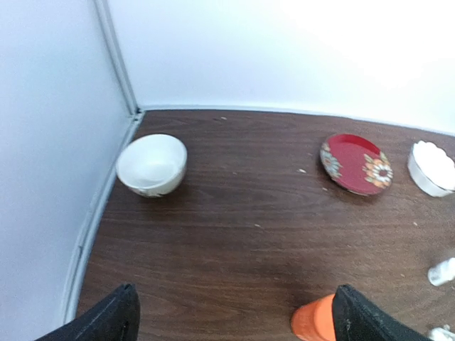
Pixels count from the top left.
How far into the scene is the orange bottle, counting from the camera?
Answer: roughly 0.208 meters
How far into the scene is the white bowl at (151,168), counting from the camera?
Answer: roughly 0.417 meters
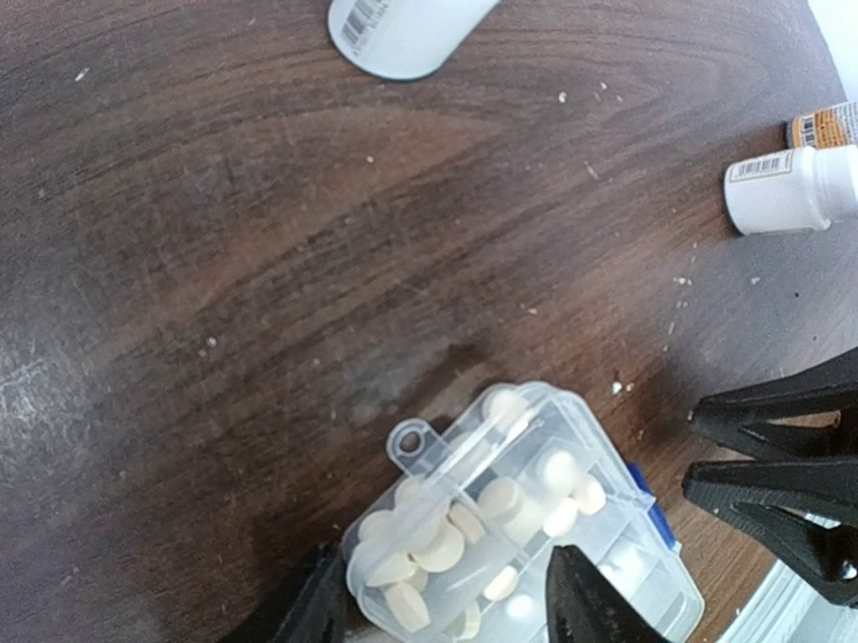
How far into the scene is the pill box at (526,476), counting from the camera?
Answer: roughly 0.100 meters
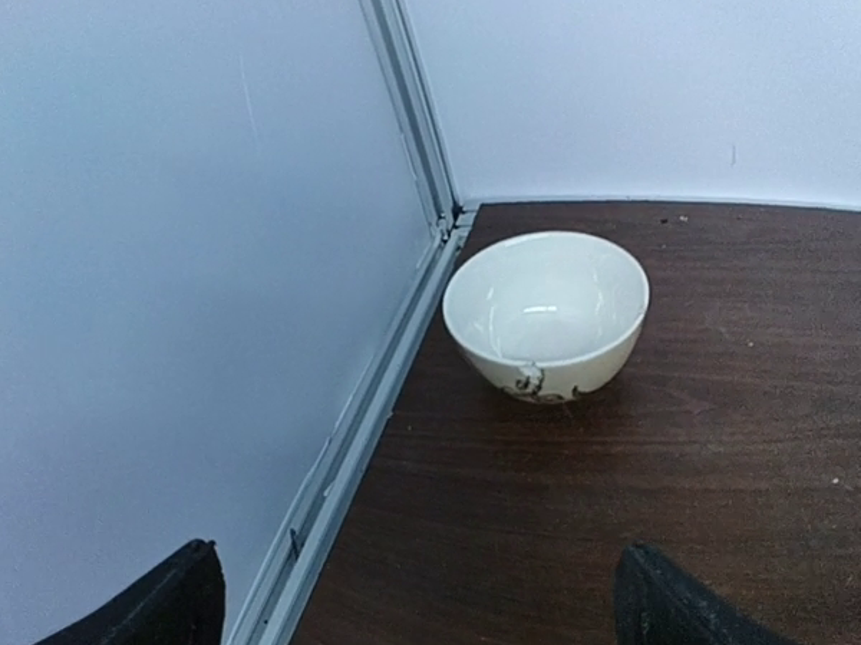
How far into the scene is the white bowl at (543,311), counting from the camera?
Answer: roughly 0.307 meters
